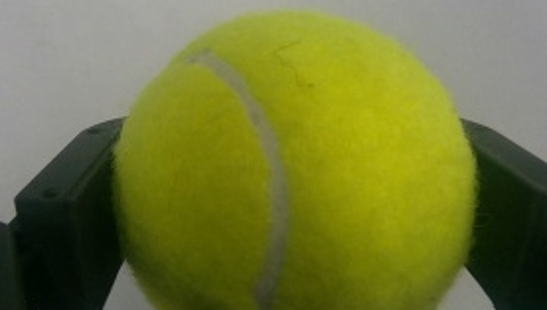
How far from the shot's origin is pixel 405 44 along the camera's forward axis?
149 mm

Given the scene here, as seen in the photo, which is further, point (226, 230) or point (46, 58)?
point (46, 58)

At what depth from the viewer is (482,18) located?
151 millimetres

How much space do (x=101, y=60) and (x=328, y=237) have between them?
0.376ft

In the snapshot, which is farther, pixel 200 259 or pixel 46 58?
pixel 46 58

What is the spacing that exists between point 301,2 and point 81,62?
3.09 inches

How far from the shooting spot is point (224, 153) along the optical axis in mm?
66

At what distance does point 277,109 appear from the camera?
6.7cm

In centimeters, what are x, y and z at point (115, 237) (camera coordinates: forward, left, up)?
(8.6, 3.2, -1.7)

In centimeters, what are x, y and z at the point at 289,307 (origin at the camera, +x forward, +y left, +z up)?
(6.5, -0.2, -2.3)

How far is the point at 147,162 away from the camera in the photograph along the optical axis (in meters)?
0.073

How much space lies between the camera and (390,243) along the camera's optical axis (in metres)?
0.066

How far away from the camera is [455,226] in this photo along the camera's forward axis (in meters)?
0.075

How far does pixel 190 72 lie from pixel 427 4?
10.9 cm

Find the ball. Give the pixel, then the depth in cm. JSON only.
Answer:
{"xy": [293, 186], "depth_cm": 6.4}

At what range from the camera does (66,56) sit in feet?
0.474

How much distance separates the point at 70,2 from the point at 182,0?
0.039m
